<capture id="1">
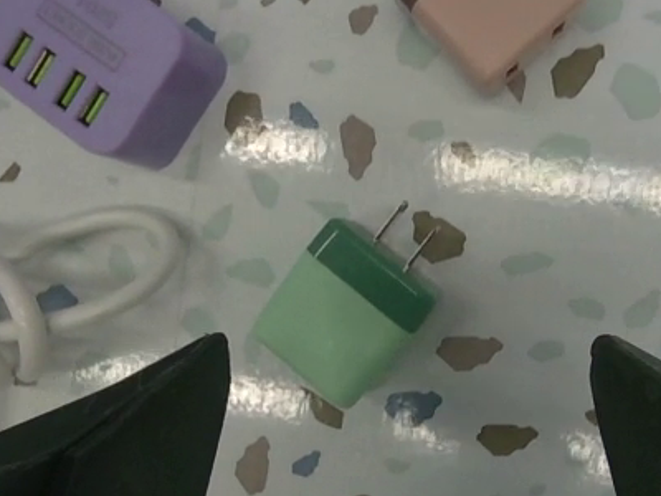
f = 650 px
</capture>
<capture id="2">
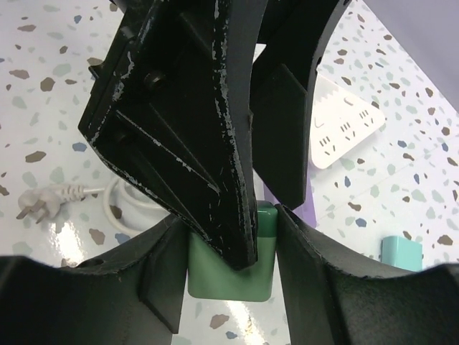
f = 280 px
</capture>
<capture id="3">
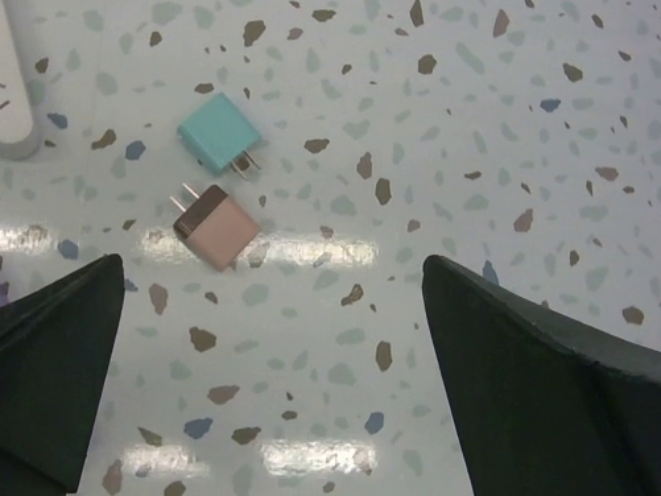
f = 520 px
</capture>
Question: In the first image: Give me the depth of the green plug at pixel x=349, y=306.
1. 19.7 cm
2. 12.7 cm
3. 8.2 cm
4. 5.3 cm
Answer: 1

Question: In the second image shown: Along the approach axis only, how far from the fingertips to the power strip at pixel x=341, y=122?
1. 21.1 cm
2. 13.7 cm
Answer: 1

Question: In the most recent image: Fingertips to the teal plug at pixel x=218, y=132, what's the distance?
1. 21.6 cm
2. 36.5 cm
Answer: 1

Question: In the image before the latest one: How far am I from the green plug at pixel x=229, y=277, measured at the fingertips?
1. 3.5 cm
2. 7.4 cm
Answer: 1

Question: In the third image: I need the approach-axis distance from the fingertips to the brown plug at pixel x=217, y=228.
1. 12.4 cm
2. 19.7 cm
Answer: 1

